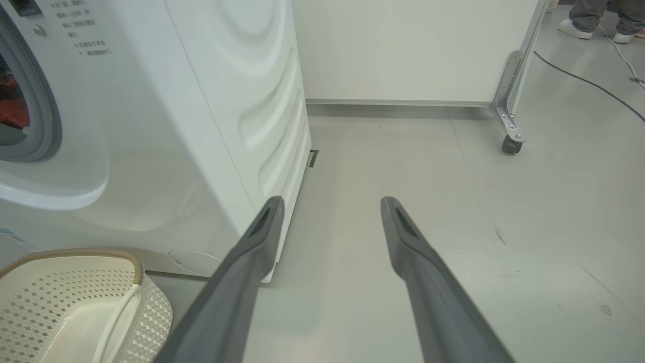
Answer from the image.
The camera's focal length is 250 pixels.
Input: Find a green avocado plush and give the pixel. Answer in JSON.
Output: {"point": null}
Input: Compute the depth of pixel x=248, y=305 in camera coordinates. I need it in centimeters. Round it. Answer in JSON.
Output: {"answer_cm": 7}
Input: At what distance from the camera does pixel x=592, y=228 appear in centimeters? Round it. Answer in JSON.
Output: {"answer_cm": 51}
